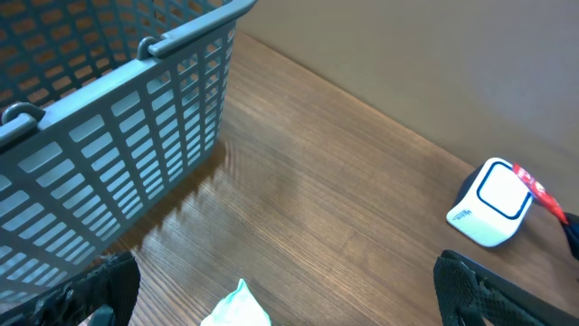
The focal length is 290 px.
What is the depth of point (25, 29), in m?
0.375
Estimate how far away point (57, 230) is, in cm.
26.7
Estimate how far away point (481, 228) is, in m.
0.476
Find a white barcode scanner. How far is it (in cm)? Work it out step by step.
Location: (493, 202)
Opposite edges: (469, 237), (512, 172)
Size in the image = √((512 − 469)² + (237 − 172)²) = 78 px
True size ≈ 12.9 cm
Distance = focal length × true size / size in the image = 290 × 12.9 / 78 = 48.0 cm
